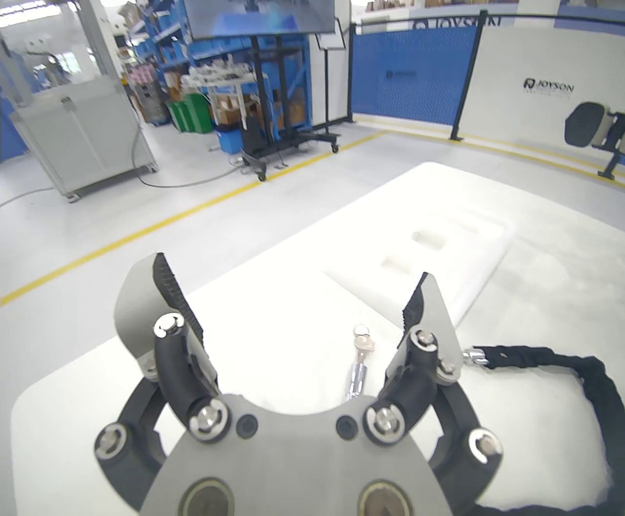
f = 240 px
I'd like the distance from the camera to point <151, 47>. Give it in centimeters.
409.7 cm.
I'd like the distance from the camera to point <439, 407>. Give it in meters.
0.079 m.
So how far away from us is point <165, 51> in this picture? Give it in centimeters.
393.1 cm.
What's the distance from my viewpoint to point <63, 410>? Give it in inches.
9.3 in.
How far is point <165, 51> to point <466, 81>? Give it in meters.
4.863 m.
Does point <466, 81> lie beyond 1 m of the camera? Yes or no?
Yes.
